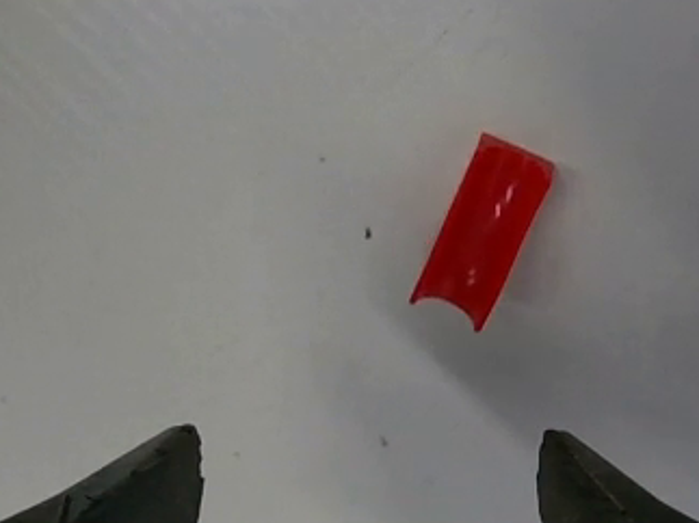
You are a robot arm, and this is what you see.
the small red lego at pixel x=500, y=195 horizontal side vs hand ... Right
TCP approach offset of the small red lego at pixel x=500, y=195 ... 0.047 meters
